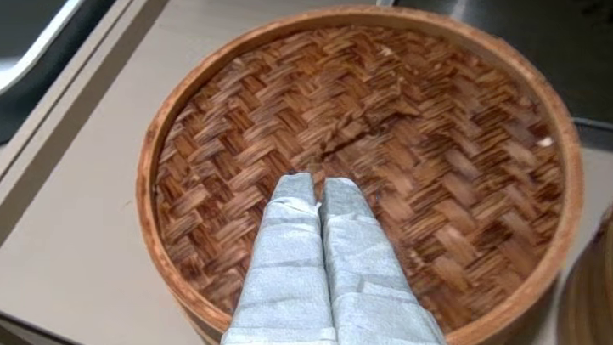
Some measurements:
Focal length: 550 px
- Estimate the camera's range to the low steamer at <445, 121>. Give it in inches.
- 14 in
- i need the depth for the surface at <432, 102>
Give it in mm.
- 370 mm
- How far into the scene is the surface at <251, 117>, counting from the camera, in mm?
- 374 mm
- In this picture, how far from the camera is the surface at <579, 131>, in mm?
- 472 mm
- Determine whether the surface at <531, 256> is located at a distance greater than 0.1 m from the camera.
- yes
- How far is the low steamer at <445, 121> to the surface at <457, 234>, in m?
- 0.08 m
